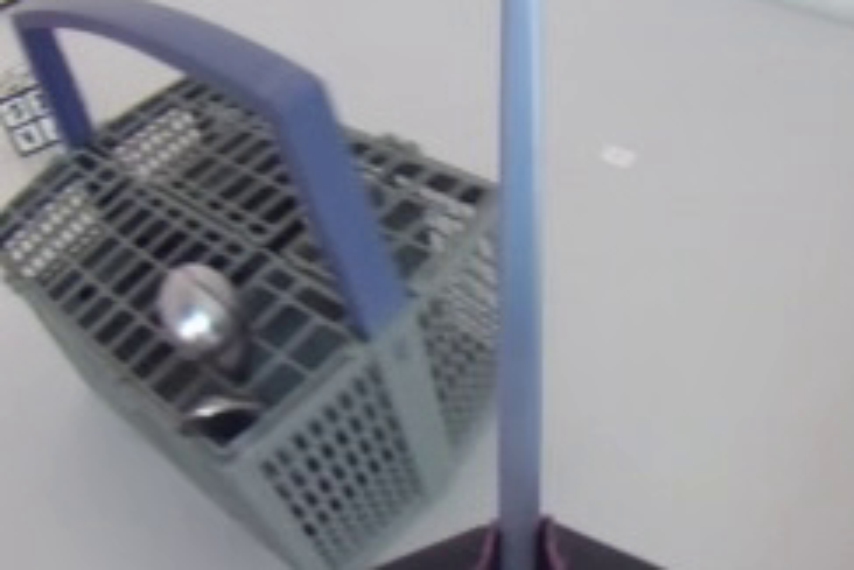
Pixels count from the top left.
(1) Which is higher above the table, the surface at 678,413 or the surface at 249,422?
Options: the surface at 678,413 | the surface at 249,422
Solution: the surface at 249,422
